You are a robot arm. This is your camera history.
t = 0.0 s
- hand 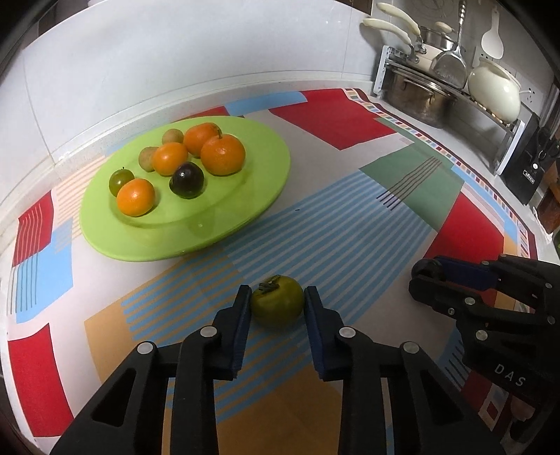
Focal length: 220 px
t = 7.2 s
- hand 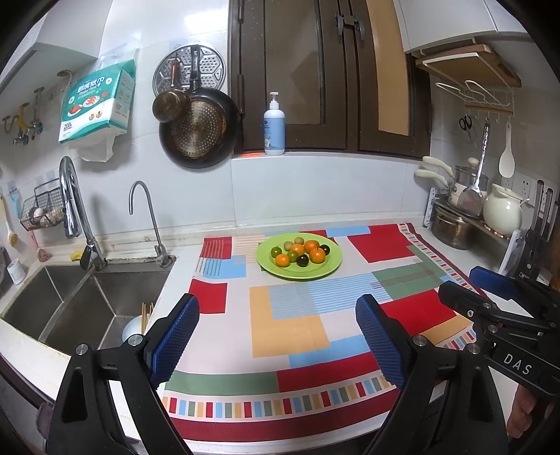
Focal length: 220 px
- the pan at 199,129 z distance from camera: 467 millimeters
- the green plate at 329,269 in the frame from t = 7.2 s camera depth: 485 millimeters
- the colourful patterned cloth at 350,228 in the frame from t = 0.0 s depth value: 165 millimeters
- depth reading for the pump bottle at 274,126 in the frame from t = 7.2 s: 534 millimeters
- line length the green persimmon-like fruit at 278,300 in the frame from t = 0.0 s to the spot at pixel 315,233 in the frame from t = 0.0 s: 72 millimeters
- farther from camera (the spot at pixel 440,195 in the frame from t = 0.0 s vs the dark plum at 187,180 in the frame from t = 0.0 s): the spot at pixel 440,195 in the frame from t = 0.0 s
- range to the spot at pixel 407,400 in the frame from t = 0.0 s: 43 millimeters
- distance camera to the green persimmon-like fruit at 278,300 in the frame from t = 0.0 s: 103 millimeters
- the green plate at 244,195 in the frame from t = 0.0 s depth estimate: 164 millimeters
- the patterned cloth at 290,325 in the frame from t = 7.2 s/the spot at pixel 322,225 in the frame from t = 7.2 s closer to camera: the patterned cloth at 290,325 in the frame from t = 7.2 s
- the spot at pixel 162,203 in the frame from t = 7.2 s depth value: 584 millimeters
